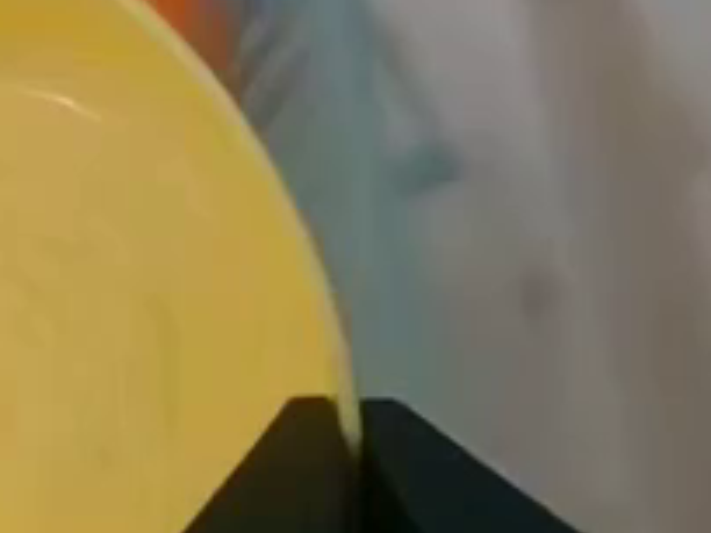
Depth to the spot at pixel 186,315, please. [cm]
~13.3 centimetres.
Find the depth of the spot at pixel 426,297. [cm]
~40.4 centimetres.
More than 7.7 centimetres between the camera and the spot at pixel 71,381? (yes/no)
Yes.
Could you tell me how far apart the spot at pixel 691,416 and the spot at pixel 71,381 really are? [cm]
~26.7 centimetres.
